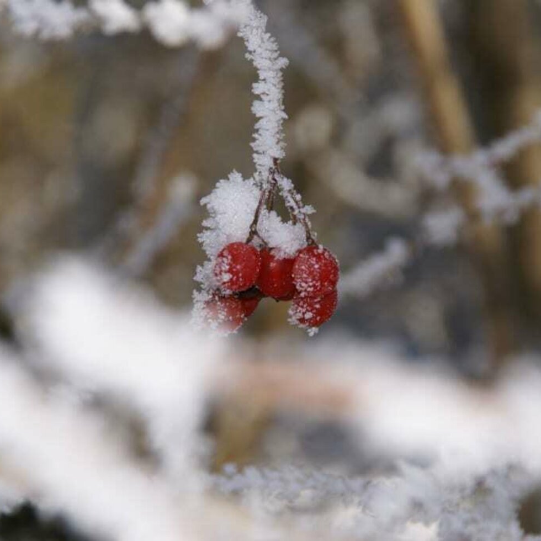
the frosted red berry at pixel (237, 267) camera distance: 21.0 centimeters.
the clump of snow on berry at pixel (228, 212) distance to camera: 21.4 centimeters.
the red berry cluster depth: 22.3 centimeters.
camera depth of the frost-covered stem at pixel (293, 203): 21.1 centimeters.
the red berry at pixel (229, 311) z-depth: 21.4 centimeters.
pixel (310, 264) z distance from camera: 21.4 centimeters.
